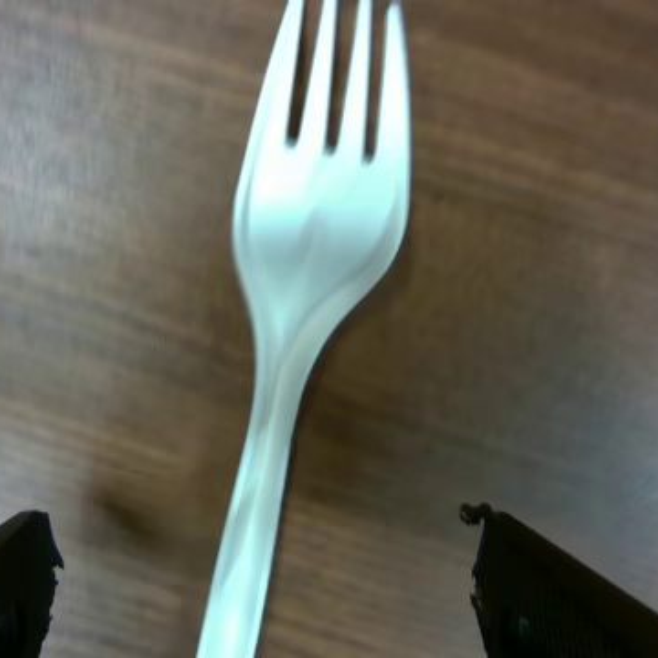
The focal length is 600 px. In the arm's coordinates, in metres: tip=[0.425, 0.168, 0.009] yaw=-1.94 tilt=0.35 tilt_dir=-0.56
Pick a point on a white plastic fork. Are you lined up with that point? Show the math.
White plastic fork: at (318, 216)
Going straight down, the gripper lands at: (258, 495)
Error right in the image: about 0.011 m
Error up in the image: about 0.052 m
Image right, in the arm's axes = (cos(yaw), sin(yaw)) = (cos(-1.94), sin(-1.94)) = (-0.361, -0.933)
Image up, in the arm's axes = (-sin(yaw), cos(yaw)) = (0.933, -0.361)
Move = error right * image right + error up * image up = 0.011 * (-0.361, -0.933) + 0.052 * (0.933, -0.361) = (0.045, -0.029) m
Goal = tip + move = (0.425, 0.168) + (0.045, -0.029) = (0.470, 0.139) m
Distance to move = sqrt(0.045^2 + (-0.029)^2) = 0.054 m
Lined up (within 0.02 m)? 0.054 >= 0.02, so no
